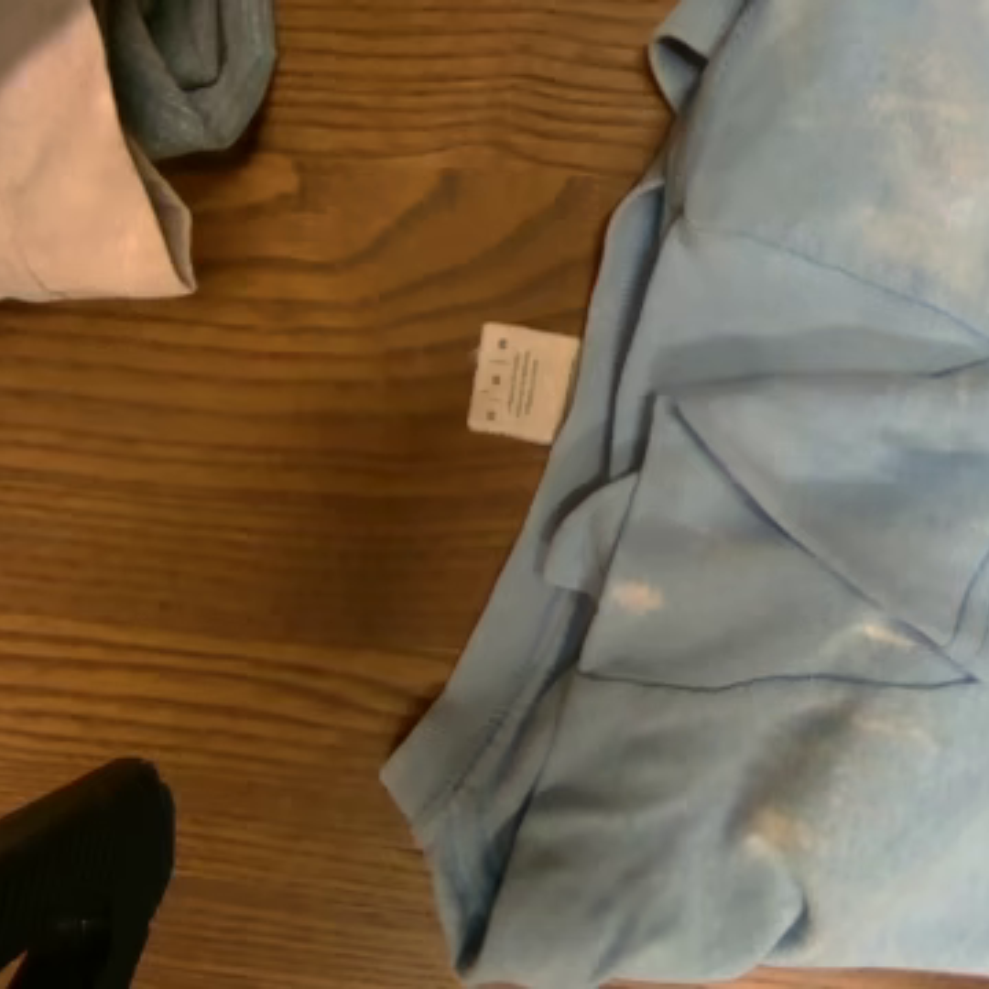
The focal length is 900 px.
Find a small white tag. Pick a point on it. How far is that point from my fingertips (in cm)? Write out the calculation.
Where the fingertips would meet: pixel (594, 813), depth: about 9.5 cm
Small white tag: pixel (523, 355), depth: about 21.7 cm
Ahead = object depth - fingertip depth = 21.7 - 9.5 = 12.2 cm
Right of the fingertips: about -1.8 cm
Down from the fingertips: about -6.8 cm
Straight-line distance = sqrt(ahead^2 + right^2 + down^2) = sqrt(12.2^2 + (-1.8)^2 + (-6.8)^2) = 14.1 cm
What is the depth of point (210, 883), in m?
0.247
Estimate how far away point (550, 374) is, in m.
0.217
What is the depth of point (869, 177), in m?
0.204
